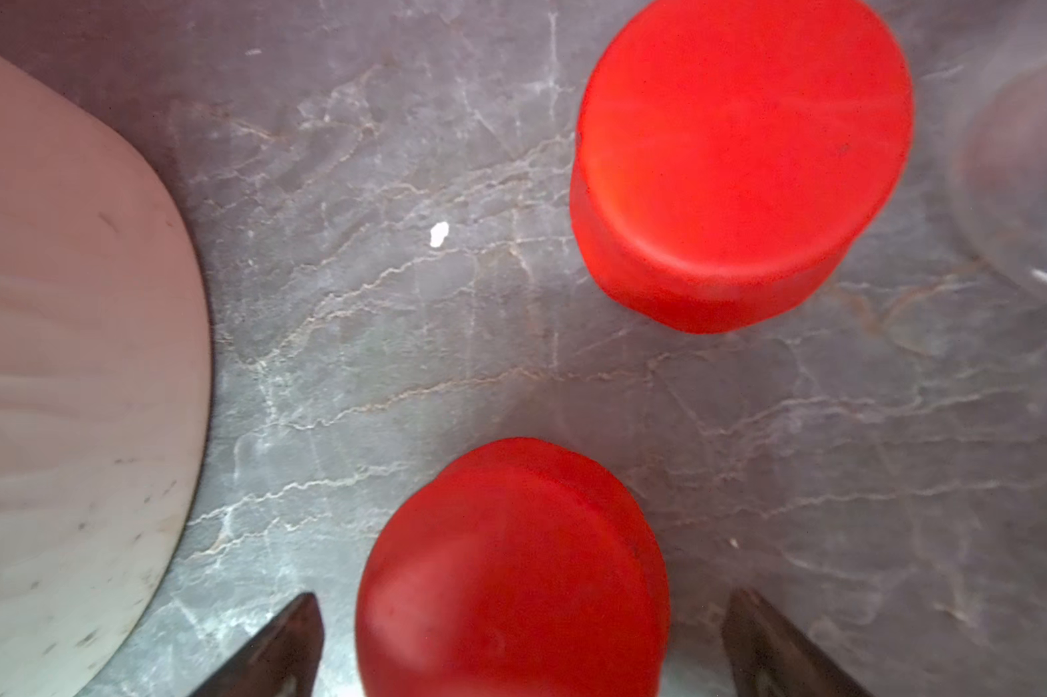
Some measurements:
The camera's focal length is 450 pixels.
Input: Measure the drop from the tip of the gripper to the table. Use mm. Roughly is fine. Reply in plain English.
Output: I'd estimate 24 mm.
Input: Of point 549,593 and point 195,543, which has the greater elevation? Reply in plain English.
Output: Point 549,593 is higher.
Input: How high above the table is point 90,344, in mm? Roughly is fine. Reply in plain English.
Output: It's 38 mm up.
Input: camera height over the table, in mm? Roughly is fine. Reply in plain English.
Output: The camera is at 122 mm.
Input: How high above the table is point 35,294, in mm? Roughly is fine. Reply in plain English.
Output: Its height is 50 mm.
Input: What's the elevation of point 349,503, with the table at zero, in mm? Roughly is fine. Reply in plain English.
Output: Its height is 0 mm.
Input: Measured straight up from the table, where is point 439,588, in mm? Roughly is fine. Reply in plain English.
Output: Its height is 34 mm.
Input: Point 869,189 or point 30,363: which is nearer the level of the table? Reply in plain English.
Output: Point 869,189 is lower.
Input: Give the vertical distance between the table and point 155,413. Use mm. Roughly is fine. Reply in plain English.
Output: It's 20 mm up.
